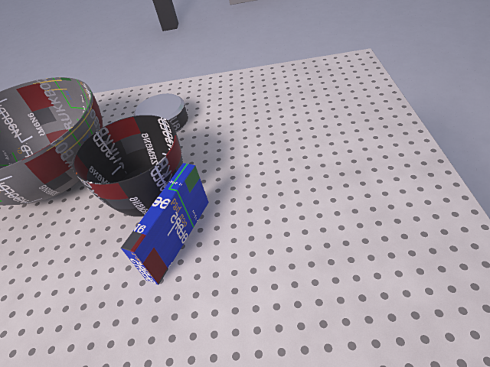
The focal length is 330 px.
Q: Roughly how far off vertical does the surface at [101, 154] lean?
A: 7°
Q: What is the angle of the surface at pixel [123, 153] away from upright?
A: 13°
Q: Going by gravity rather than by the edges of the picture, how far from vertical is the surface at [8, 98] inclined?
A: 3°
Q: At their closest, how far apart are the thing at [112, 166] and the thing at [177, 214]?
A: 0.6 inches
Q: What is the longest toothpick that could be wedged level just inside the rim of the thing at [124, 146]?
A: 4.9 inches
